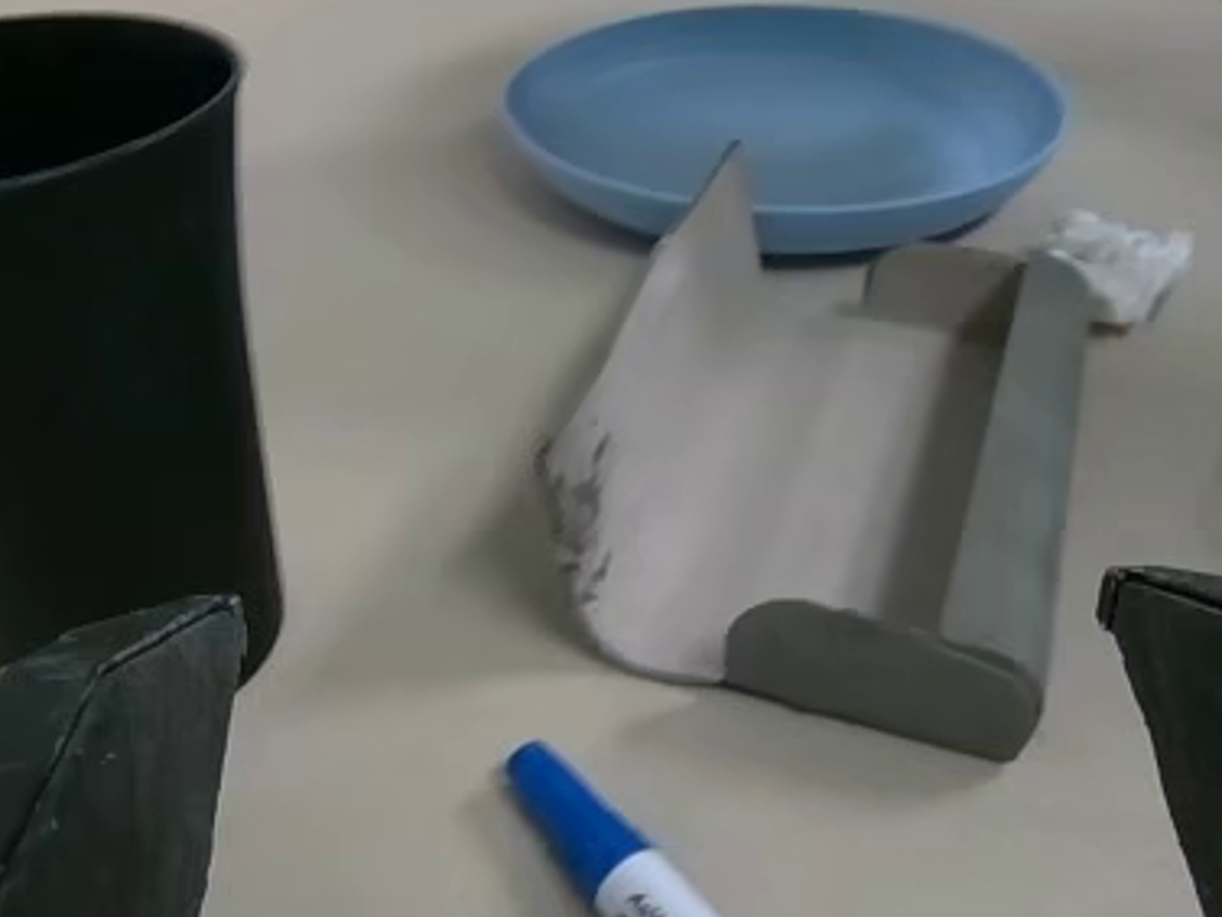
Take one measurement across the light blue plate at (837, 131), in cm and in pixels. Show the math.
Actual size ~ 18.5 cm
Edge pixels: (511, 131), (1061, 131)
Size in pixels = 1061 - 511 = 550 px
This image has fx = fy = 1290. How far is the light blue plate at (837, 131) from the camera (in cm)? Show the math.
Distance = focal length * actual size / size in pixels = 1290 * 18.5 / 550 = 43.4 cm
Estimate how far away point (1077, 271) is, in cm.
35.2
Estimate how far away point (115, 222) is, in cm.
19.3
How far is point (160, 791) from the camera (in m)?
0.08
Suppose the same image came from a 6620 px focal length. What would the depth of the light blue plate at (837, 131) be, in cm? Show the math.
Distance = focal length * actual size / size in pixels = 6620 * 18.5 / 550 = 222.7 cm
